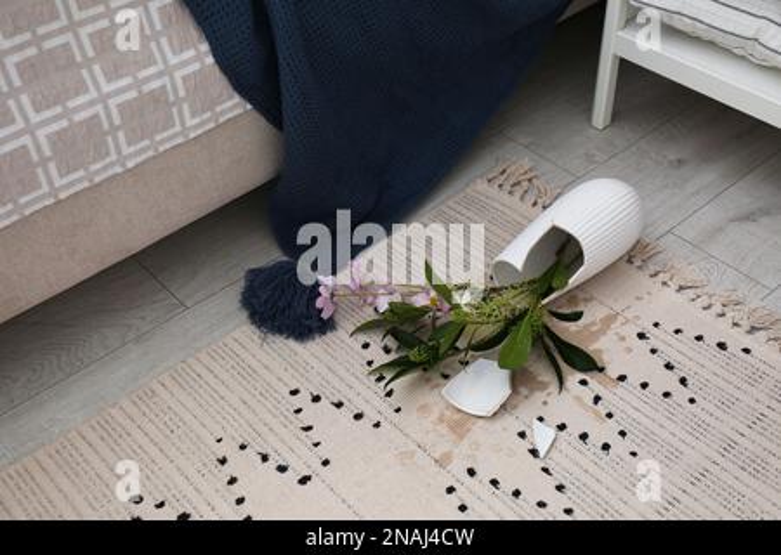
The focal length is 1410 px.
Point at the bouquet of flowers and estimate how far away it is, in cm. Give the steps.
Location: (462, 321)
Opposite edges: (316, 304), (594, 359)
Apparent span = sqrt((594 - 316)**2 + (359 - 304)**2) = 283 px
Physical span ~ 36.5 cm
Depth = focal length * physical span / apparent span = 1410 * 36.5 / 283 = 181.9 cm
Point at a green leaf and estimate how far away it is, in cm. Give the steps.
Location: (573, 354)
Opposite edges: (545, 332), (599, 370)
Apparent span = sqrt((599 - 545)**2 + (370 - 332)**2) = 66 px
Physical span ~ 8.4 cm
Depth = focal length * physical span / apparent span = 1410 * 8.4 / 66 = 179.5 cm
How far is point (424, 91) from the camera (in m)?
1.965
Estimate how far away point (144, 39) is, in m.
1.670
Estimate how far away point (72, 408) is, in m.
1.803
